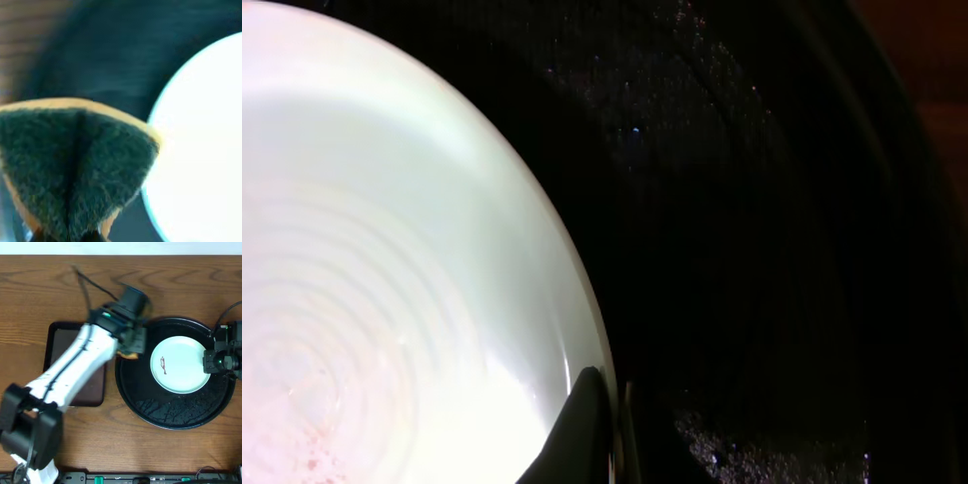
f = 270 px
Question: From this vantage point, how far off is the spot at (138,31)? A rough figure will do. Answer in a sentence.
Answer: The camera sees the spot at (138,31) at a depth of 0.21 meters.

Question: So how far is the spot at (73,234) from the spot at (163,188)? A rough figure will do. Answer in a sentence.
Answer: Measured in 3D, the distance from the spot at (73,234) to the spot at (163,188) is 0.16 meters.

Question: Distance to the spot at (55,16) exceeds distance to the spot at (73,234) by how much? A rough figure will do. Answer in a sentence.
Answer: Taking the spot at (73,234) as the reference, the spot at (55,16) is farther away by 0.12 meters.

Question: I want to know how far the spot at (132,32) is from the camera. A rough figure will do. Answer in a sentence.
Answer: From the viewpoint of this photo, the spot at (132,32) is 0.21 meters away.

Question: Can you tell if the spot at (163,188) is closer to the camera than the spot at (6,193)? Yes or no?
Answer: No

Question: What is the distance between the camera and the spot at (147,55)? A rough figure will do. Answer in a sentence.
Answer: The distance between the lens and the spot at (147,55) is 0.21 meters.

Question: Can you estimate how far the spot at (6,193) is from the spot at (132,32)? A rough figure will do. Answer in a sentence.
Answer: The spot at (132,32) and the spot at (6,193) sit about 0.15 meters from each other.

